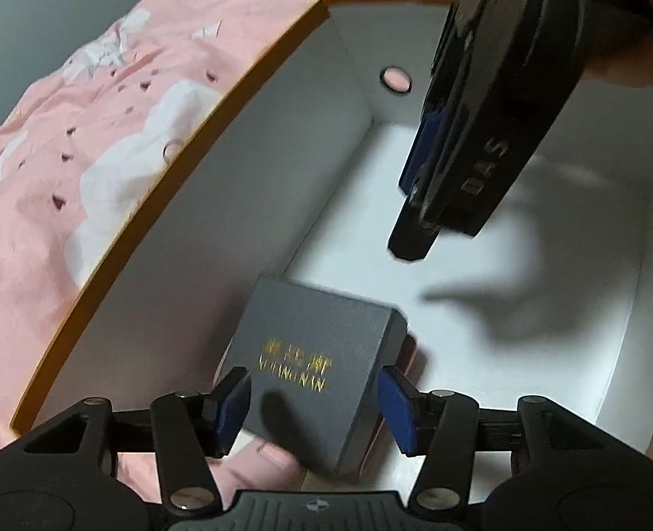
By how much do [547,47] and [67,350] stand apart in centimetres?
20.7

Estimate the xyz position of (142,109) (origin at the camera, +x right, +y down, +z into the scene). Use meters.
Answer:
(-0.163, -0.140, 0.330)

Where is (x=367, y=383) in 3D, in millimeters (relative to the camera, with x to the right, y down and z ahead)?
(17, 48, 167)

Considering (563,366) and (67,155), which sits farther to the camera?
(67,155)

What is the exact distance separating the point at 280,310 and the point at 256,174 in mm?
82

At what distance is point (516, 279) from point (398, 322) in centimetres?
8.7

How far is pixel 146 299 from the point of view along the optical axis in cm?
19.3

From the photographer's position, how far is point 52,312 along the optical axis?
246 mm

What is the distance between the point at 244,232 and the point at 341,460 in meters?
0.135

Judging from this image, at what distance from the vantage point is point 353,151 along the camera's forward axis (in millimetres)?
302

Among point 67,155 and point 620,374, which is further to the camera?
point 67,155

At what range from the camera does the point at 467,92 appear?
0.333 feet

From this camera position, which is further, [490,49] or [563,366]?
[563,366]

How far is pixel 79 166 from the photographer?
299 millimetres

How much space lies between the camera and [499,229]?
9.28 inches

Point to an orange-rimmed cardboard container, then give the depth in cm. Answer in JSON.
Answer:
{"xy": [180, 171], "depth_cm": 18.8}

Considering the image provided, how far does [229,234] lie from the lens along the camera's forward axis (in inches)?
8.89

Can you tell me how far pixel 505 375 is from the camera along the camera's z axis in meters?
0.196
